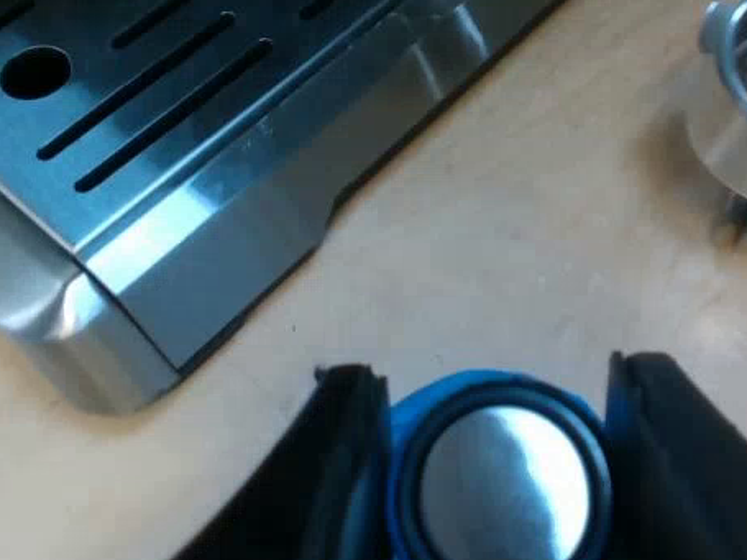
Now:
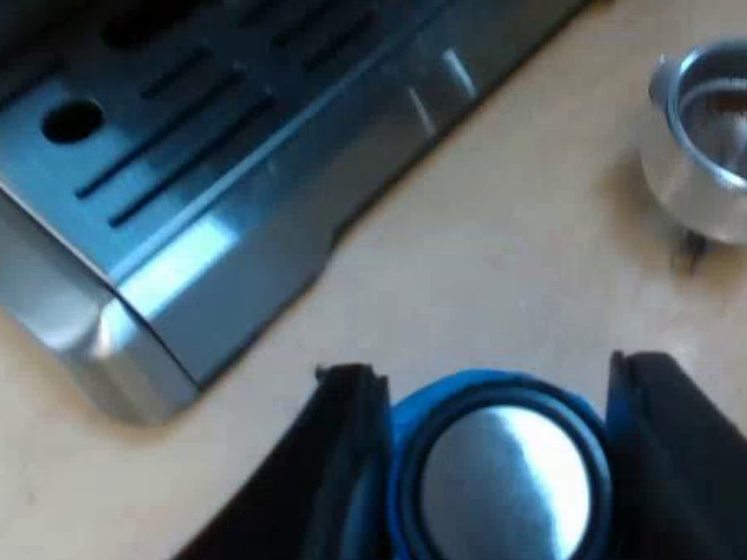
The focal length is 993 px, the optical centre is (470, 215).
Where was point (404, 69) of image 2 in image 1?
[414, 20]
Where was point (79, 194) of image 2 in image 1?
[42, 155]
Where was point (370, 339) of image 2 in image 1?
[372, 323]
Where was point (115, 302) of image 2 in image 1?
[81, 277]
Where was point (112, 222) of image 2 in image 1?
[79, 186]
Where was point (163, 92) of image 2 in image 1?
[139, 40]
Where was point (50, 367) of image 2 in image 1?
[6, 350]
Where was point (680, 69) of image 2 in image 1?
[733, 18]
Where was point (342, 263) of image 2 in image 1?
[343, 237]
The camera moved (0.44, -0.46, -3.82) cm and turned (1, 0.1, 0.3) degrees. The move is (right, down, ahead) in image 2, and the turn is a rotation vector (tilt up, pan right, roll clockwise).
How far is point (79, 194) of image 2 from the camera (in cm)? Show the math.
Match in image 1: (42, 155)
Lens distortion: small
With the camera's turn undone = (42, 155) rotated by (-1, -0.1, -0.3) degrees = (40, 175)
Disparity in x = 40 - 79 = -39 px
Pixels from centre = 40 - 470 = -430 px
Depth = (focal length · move right - pixels from centre · move ahead) / disparity = (993 · 0.44 - (-430) · (-3.82)) / (-39) = (436.92 - 1642.6) / (-39) = -1205.68 / (-39) = 30.9 cm
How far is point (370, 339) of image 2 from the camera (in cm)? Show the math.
Match in image 1: (372, 323)
Lens distortion: small
With the camera's turn undone = (372, 323) rotated by (-1, -0.1, -0.3) degrees = (371, 341)
Disparity in y = 341 - 339 = 2 px, too small to triangulate
Estimated depth ≈ 33.9 cm
